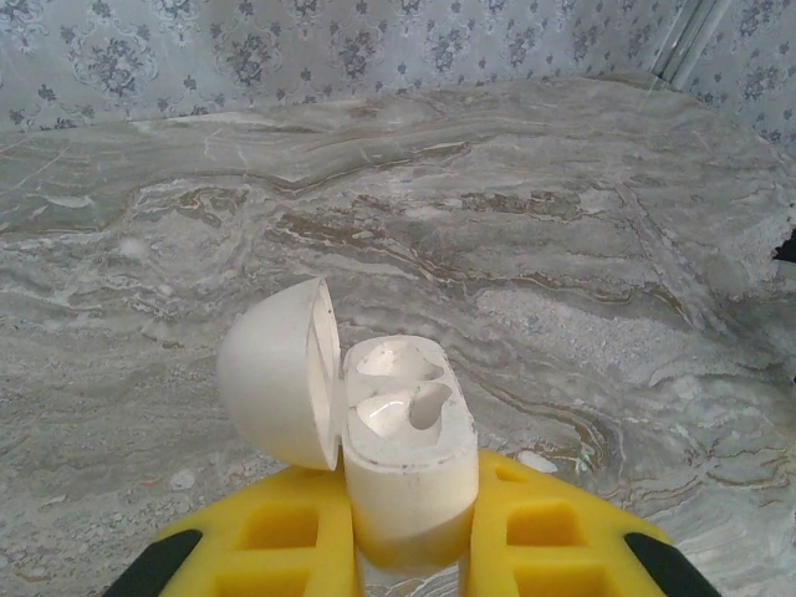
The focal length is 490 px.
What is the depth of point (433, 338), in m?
0.32
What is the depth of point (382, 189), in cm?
41.9
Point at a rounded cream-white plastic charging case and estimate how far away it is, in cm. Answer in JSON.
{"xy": [399, 417], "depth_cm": 7.4}
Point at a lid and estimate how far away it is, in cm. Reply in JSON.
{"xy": [277, 366], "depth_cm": 6.6}
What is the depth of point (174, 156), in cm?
40.0
